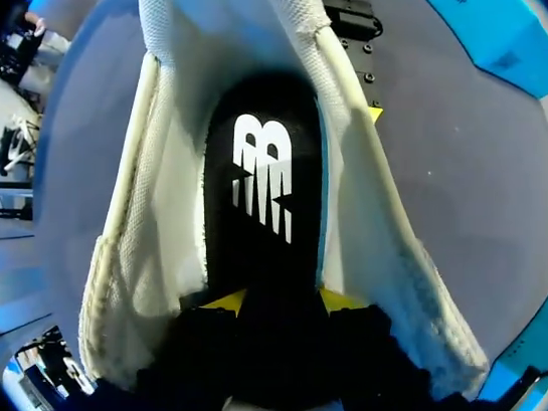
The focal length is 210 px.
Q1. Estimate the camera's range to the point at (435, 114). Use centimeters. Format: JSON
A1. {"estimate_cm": 12.7}

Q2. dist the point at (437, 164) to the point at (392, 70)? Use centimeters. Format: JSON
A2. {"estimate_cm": 8.7}

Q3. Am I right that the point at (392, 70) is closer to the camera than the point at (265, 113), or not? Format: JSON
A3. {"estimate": false}

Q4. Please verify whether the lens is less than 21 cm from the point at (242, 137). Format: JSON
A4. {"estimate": true}

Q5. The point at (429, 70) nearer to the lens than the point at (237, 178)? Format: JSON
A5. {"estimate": false}

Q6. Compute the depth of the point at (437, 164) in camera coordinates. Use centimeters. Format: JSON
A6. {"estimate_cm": 12.6}

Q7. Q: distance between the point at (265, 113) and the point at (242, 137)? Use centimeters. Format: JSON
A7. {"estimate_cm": 1.6}

